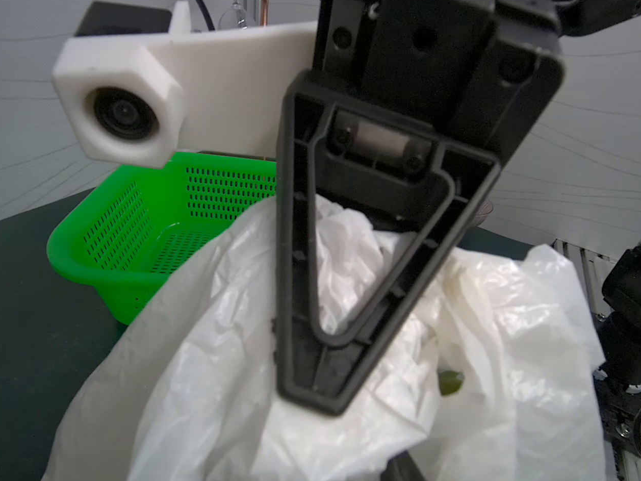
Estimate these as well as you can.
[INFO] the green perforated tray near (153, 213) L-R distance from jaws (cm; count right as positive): -22.4
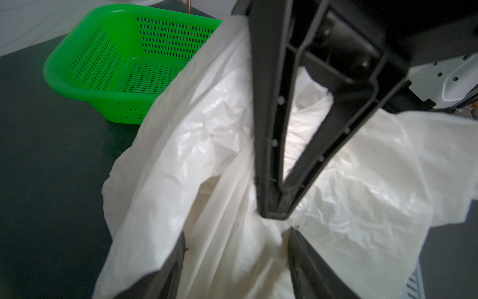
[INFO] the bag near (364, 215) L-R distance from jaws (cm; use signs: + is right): 6.6
